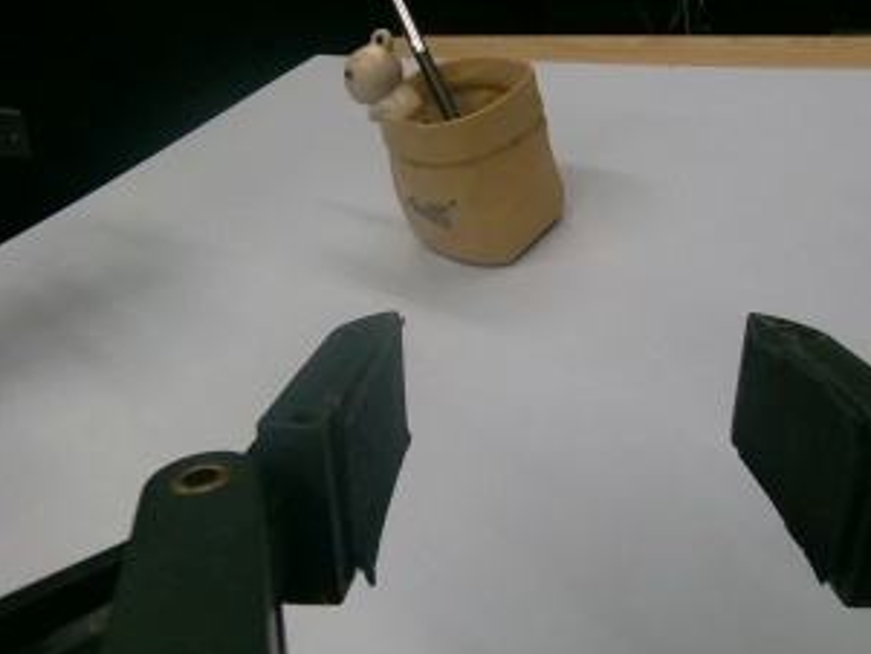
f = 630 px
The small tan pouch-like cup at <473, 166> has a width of 8 centimeters.
